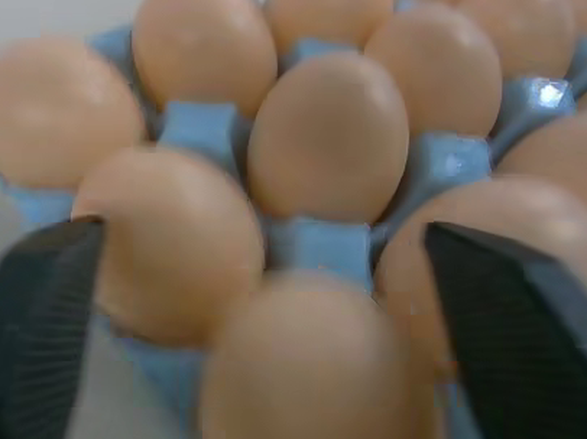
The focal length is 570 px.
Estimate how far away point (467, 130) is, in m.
0.140
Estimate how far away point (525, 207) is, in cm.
11.1
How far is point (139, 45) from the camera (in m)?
0.144
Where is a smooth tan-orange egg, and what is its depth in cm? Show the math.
Position in the image: (330, 133)
Edge pixels: (323, 218), (334, 52)
Span in pixels = sqrt((334 - 323)**2 + (218 - 52)**2) = 166 px
True span ~ 3.7 cm
Distance = focal length * true span / span in pixels = 570 * 3.7 / 166 = 12.7 cm
